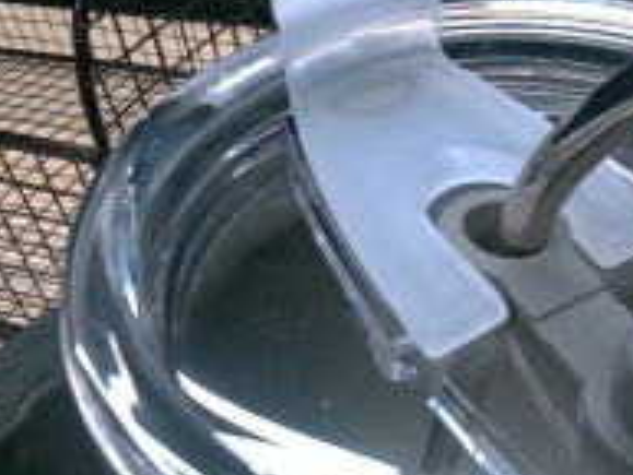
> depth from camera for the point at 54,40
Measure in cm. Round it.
51 cm.
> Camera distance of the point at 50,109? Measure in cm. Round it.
44 cm.
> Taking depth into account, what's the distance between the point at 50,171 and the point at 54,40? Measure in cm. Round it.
16 cm.
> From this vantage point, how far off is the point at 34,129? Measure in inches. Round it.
17 in.
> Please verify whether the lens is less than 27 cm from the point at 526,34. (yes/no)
Yes.
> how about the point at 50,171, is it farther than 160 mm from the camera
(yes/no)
Yes.
